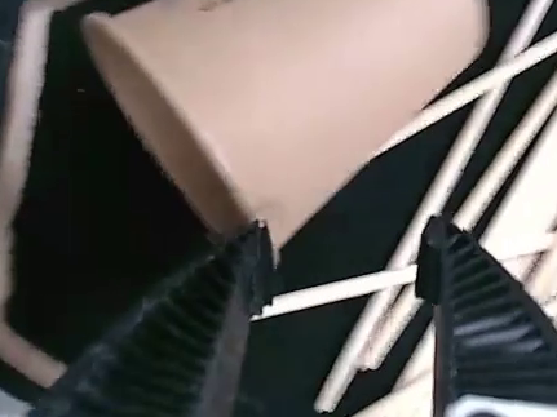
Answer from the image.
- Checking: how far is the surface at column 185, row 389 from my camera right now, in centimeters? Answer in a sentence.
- The surface at column 185, row 389 has a depth from the camera of 9.1 cm.
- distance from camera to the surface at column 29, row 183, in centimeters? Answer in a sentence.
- Along the camera's viewing axis, the surface at column 29, row 183 is 18.1 cm out.
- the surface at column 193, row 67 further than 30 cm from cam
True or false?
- false
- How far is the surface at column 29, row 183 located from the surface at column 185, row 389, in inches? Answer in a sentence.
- The distance of the surface at column 29, row 183 from the surface at column 185, row 389 is about 4.4 in.
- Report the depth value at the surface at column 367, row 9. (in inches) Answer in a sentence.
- From the lens, the surface at column 367, row 9 is about 6.1 in away.
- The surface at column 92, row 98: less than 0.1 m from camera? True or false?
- false
